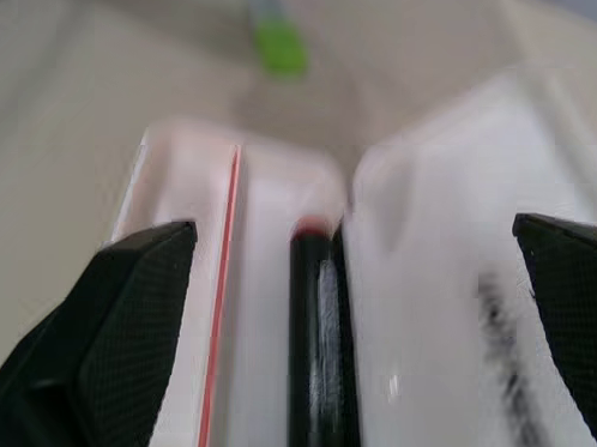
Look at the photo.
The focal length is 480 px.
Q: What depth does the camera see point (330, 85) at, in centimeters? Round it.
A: 27 cm
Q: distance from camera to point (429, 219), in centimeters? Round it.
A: 17 cm
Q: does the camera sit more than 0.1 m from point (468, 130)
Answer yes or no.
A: Yes
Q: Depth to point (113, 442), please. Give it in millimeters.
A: 65 mm
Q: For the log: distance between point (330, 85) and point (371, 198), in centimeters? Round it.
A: 10 cm
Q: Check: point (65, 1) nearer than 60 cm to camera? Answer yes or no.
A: Yes
